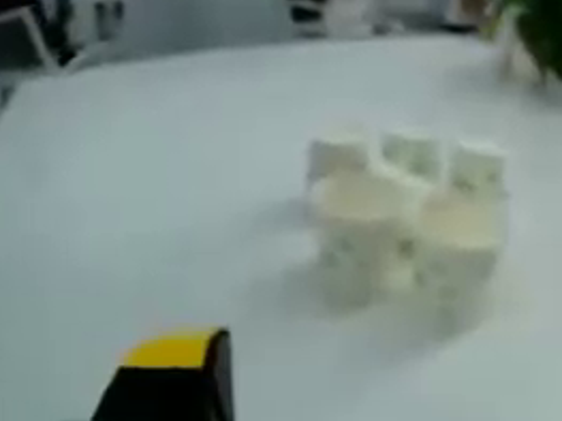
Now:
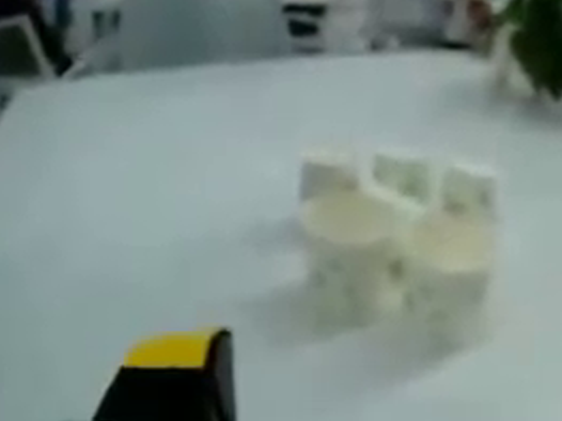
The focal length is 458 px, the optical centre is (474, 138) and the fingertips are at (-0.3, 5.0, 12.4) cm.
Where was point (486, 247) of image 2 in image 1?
[495, 223]
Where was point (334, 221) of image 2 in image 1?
[343, 200]
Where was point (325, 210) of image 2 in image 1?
[334, 190]
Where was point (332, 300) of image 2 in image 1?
[342, 279]
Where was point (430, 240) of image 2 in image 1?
[439, 218]
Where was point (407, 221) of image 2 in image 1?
[415, 199]
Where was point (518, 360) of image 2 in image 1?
[526, 334]
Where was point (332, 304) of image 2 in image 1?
[342, 283]
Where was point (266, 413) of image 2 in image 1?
[275, 396]
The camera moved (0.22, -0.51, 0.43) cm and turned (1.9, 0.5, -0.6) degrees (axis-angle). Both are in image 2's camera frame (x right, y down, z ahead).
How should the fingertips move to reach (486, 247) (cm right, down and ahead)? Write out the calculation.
Match in image 1: (495, 223)
Lens distortion: small
With the camera's turn undone = (495, 223) rotated by (-1.9, -0.5, 0.6) degrees = (490, 239)
Shift in y = 239 - 247 = -8 px, too small to triangulate
Depth: about 31.6 cm
Right of the camera = (x - centre x) * depth / focal length = (486 - 474) * 31.6 / 458 = 0.8 cm
Down from the camera = (y - centre y) * depth / focal length = (247 - 138) * 31.6 / 458 = 7.5 cm
From the fingertips = (right, down, depth) - fingertips = (0.8, 7.5, 31.6) - (-0.3, 5.0, 12.4) = (1.1, 2.5, 19.2) cm
Is that point where the fingertips would close? no
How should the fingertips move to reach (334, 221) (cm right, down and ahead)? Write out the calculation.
Match in image 1: (343, 200)
Lens distortion: small
With the camera's turn undone = (343, 200) rotated by (-1.9, -0.5, 0.6) degrees = (337, 214)
Shift in y = 214 - 221 = -7 px, too small to triangulate
Depth: about 31.0 cm
Right of the camera: about -9.9 cm
Down from the camera: about 5.9 cm
From the fingertips = (right, down, depth) - fingertips = (-9.9, 5.9, 31.0) - (-0.3, 5.0, 12.4) = (-9.6, 0.9, 18.6) cm
Is that point where the fingertips would close? no
